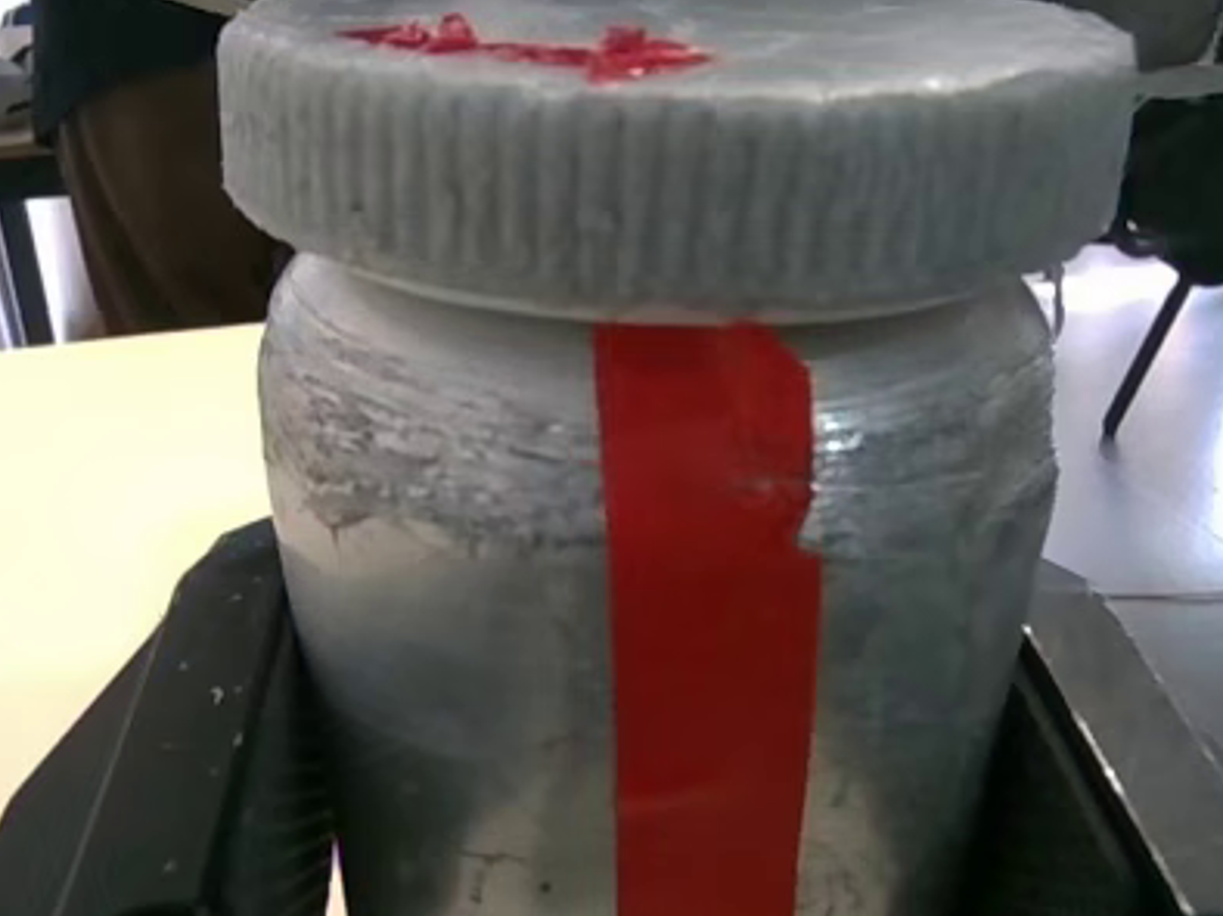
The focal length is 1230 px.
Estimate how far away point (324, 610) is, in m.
0.07
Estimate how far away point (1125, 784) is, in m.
0.06
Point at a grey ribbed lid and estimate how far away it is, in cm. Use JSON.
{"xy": [873, 147], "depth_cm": 5.4}
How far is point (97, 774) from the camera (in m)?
0.06
